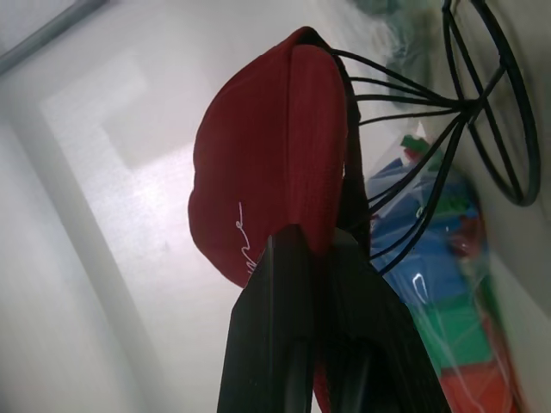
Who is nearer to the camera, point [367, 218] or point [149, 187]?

Point [367, 218]

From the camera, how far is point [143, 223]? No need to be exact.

32 in

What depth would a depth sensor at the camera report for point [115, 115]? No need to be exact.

30 in

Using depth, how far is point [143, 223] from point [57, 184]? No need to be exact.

10 in

